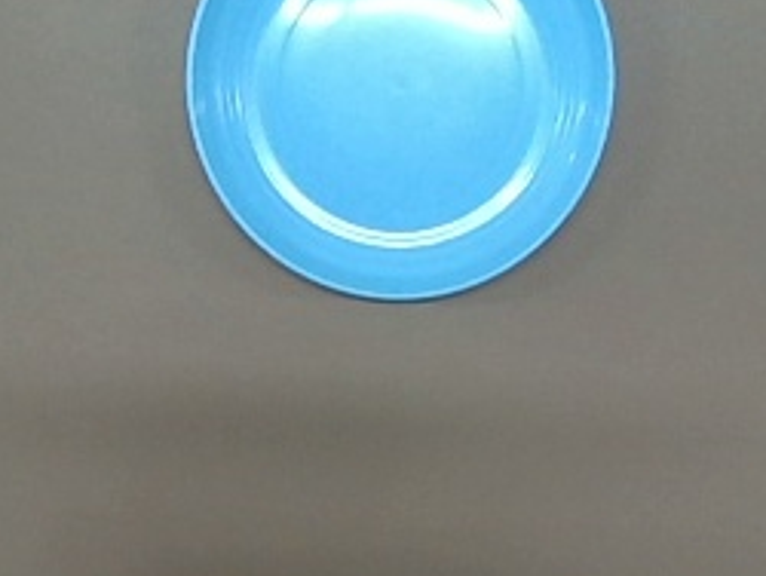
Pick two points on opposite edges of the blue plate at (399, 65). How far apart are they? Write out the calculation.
True size ≈ 19.7 cm
Edge pixels: (188, 79), (614, 79)
Size in pixels = 614 − 188 = 426 px
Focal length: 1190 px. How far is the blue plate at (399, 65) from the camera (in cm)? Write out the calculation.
Depth = focal length × true size ÷ size in pixels = 1190 × 19.7 ÷ 426 = 55.0 cm
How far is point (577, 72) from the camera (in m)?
0.552
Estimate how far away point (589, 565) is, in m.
0.632
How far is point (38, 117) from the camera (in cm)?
57.3
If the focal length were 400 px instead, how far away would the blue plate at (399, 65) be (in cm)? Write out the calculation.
Depth = focal length × true size ÷ size in pixels = 400 × 19.7 ÷ 426 = 18.5 cm
